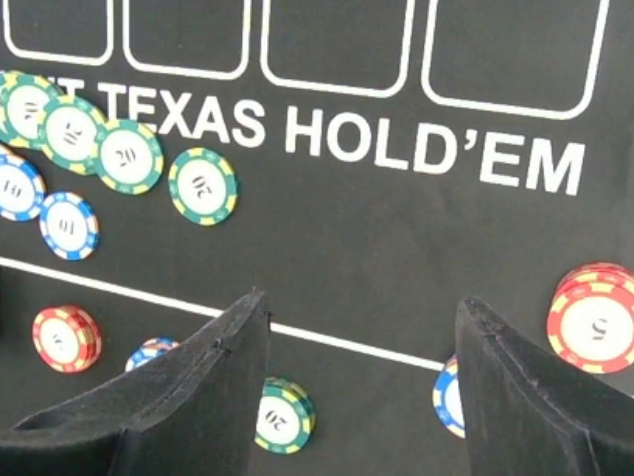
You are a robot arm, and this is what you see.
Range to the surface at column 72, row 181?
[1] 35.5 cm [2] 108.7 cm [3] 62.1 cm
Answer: [1]
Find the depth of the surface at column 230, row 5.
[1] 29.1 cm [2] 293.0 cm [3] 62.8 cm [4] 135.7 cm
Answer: [1]
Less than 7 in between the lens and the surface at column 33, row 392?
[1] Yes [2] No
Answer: [2]
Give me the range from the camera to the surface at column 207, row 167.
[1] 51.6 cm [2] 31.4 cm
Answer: [2]
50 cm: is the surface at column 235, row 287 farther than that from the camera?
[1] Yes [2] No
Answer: [2]
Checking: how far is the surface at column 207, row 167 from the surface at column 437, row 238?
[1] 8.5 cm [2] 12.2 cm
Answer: [2]
